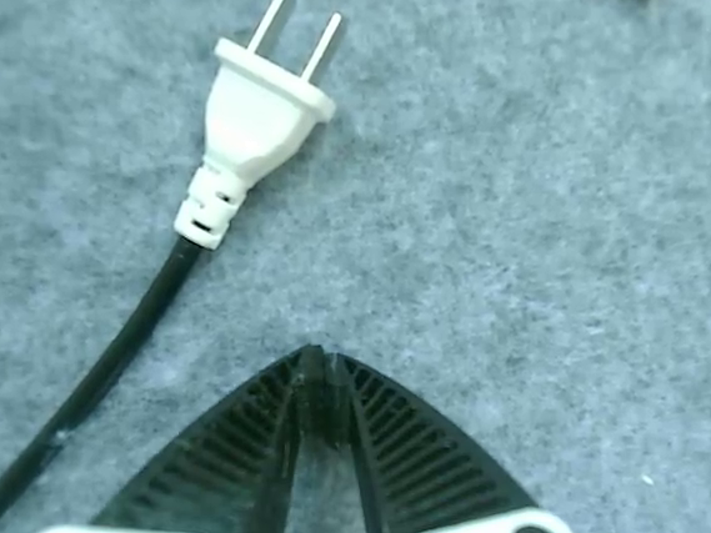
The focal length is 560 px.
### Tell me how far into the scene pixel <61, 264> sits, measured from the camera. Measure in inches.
Pixel <61, 264> lies at roughly 4.7 in from the camera.

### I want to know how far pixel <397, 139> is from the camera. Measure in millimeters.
From the viewpoint of this photo, pixel <397, 139> is 121 mm away.

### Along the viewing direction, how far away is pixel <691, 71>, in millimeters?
Pixel <691, 71> is at a depth of 121 mm.

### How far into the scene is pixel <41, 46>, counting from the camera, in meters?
Pixel <41, 46> appears at a camera distance of 0.120 m.

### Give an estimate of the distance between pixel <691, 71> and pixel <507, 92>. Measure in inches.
The vector from pixel <691, 71> to pixel <507, 92> has a length of 1.6 in.

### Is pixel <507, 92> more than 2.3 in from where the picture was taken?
yes

